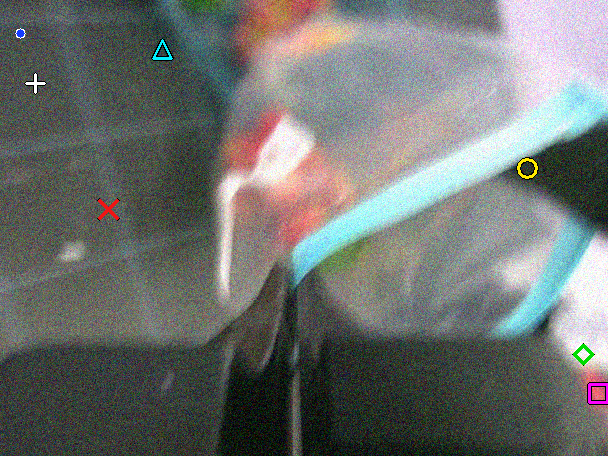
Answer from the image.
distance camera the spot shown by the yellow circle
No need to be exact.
0.17 m.

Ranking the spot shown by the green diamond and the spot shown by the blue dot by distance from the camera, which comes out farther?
The spot shown by the green diamond.

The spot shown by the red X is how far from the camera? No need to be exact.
0.38 m.

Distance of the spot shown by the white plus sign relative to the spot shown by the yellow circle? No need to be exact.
0.39 m.

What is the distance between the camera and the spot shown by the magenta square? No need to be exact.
0.67 m.

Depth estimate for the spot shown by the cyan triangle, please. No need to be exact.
0.41 m.

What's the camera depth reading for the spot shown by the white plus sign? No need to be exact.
0.35 m.

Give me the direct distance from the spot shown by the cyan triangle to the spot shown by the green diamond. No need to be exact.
0.56 m.

